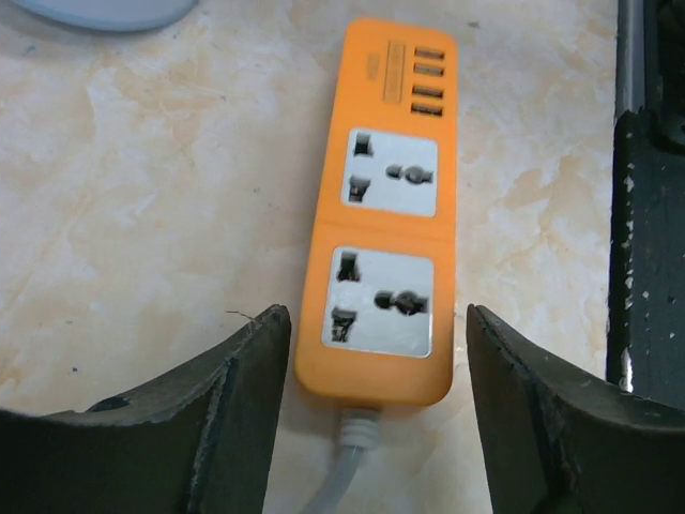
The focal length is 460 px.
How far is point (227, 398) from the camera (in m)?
0.085
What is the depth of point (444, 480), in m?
0.157
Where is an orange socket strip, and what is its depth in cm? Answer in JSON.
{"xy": [374, 350], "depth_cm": 13.9}
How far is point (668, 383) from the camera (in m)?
0.184
